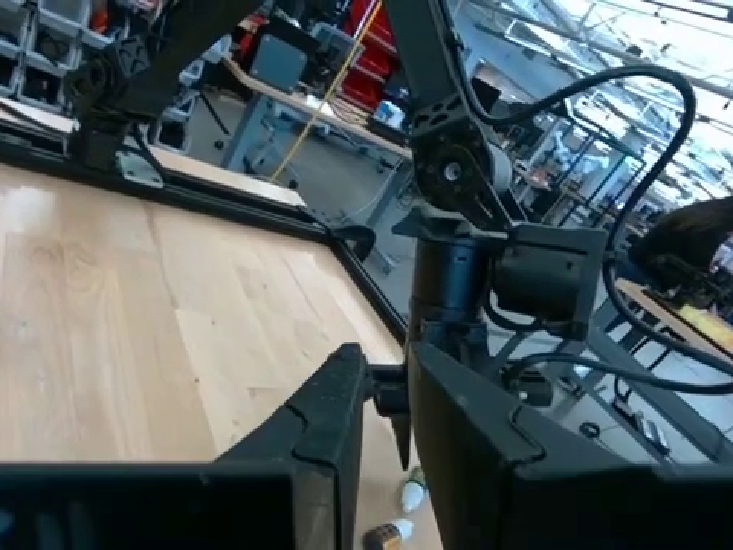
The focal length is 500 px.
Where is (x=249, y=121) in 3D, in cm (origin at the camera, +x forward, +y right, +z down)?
(260.1, -62.7, -81.8)

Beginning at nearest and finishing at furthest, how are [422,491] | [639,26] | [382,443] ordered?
[422,491] → [382,443] → [639,26]

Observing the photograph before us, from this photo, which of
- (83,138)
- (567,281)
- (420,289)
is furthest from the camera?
(83,138)

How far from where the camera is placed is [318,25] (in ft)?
9.820

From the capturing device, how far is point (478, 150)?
0.347 meters

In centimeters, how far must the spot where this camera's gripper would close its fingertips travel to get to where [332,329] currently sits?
48.3

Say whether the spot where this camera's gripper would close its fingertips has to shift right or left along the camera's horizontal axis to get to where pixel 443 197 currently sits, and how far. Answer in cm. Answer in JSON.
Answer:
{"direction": "right", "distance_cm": 5.0}

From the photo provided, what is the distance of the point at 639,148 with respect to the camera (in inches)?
184.25

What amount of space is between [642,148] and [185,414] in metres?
5.208

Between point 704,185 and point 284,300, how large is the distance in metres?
5.180

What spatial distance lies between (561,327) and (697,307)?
8.548 feet

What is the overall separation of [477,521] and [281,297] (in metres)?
0.531

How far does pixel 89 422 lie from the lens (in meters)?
0.315

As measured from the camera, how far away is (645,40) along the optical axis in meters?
4.689

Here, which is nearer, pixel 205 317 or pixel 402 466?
pixel 402 466

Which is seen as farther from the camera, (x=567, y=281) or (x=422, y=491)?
(x=422, y=491)

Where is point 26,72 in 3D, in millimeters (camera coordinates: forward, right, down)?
(1736, -1256, -748)

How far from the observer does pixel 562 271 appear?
33.8 centimetres

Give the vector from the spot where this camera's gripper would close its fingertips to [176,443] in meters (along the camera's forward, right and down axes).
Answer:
(0.232, -0.139, 0.101)

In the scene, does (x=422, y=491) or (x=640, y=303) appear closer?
(x=422, y=491)

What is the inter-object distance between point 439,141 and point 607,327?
252.5 centimetres

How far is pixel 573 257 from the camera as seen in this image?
1.113ft

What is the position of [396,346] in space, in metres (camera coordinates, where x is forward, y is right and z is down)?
(0.641, 0.037, 0.091)

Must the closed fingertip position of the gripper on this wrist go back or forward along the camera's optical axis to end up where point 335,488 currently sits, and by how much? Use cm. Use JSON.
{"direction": "back", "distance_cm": 5.5}

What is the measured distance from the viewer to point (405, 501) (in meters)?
0.407

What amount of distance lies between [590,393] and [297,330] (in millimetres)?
2720

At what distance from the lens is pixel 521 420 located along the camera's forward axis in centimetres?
7.0
